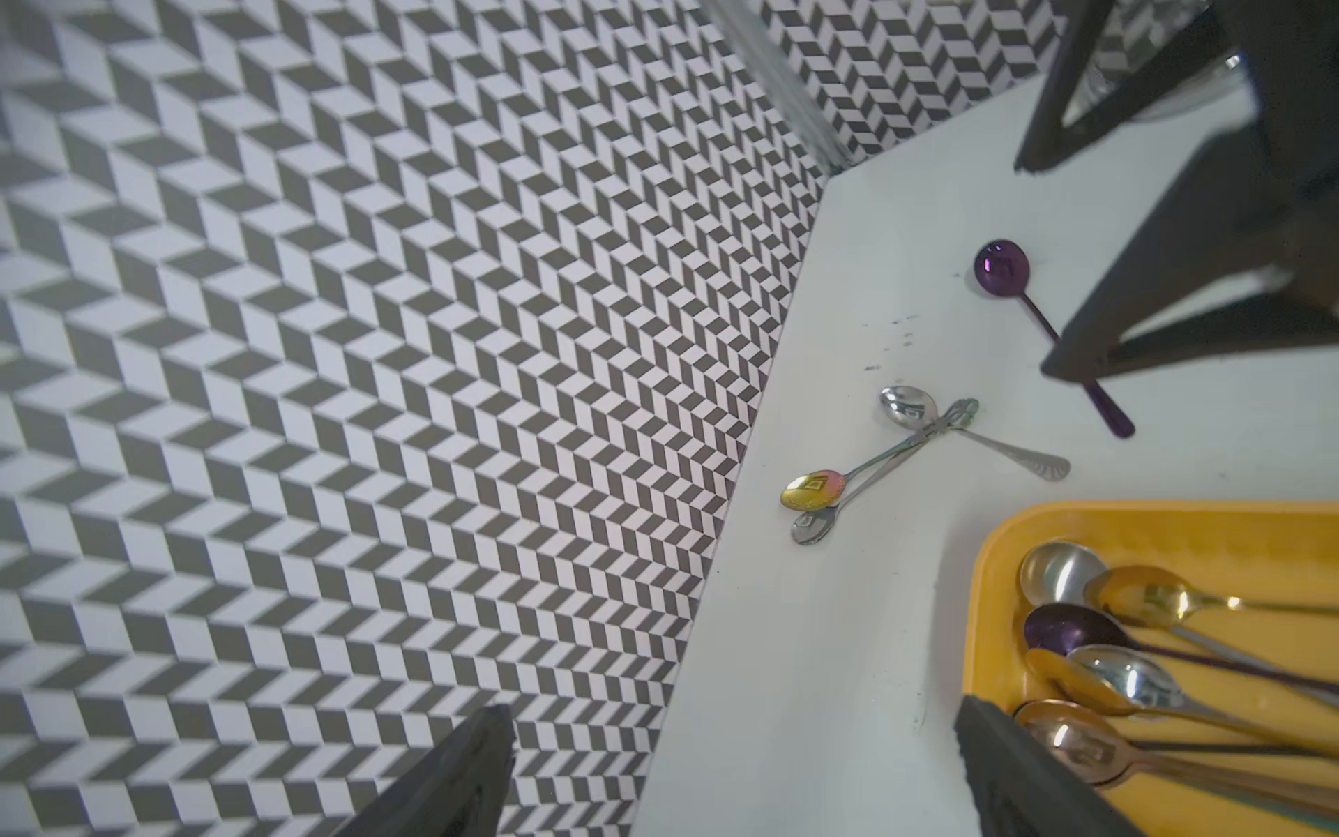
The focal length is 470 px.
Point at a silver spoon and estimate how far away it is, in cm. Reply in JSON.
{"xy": [811, 527], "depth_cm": 47.6}
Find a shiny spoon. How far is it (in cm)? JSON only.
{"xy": [1076, 734], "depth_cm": 26.2}
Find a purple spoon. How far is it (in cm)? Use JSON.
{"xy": [1001, 268], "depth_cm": 41.3}
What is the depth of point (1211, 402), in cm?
29.2
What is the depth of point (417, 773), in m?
0.074
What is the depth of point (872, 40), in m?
0.583
